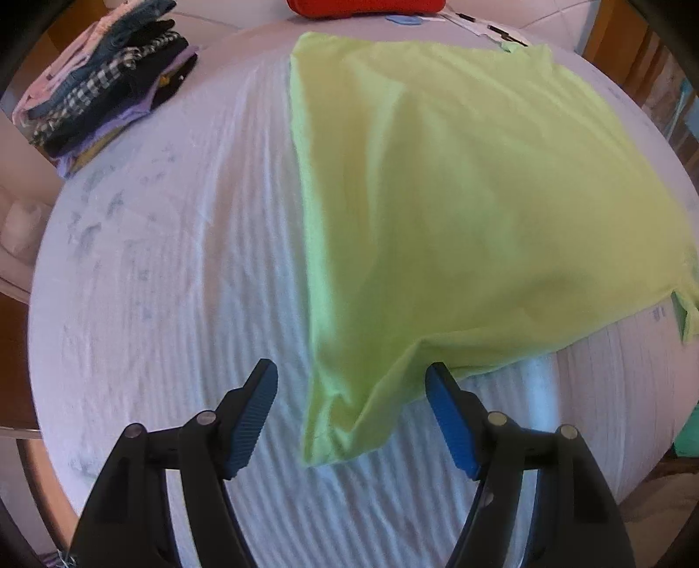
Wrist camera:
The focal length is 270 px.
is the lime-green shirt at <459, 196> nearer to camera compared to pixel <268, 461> No
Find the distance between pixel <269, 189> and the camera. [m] Pixel <269, 189> sits about 0.176 m away.
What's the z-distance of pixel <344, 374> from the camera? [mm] Roughly 122 mm.
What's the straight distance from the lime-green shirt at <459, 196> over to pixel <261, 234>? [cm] Straight line: 13.0 cm.
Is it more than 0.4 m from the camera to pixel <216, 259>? No
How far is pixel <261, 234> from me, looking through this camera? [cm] 16.6 cm or so.
